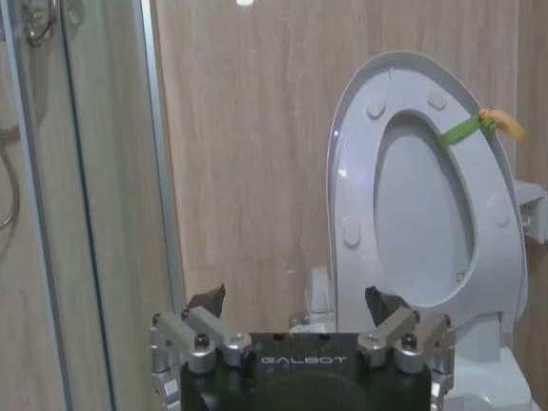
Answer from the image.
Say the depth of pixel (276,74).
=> 88.8 cm.
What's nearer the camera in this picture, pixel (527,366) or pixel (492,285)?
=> Pixel (492,285).
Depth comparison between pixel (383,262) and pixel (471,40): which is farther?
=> Pixel (471,40).
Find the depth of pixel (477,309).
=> 60.1 cm.
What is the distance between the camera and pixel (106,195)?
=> 66.1 cm.
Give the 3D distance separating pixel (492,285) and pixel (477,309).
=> 4.5 cm.
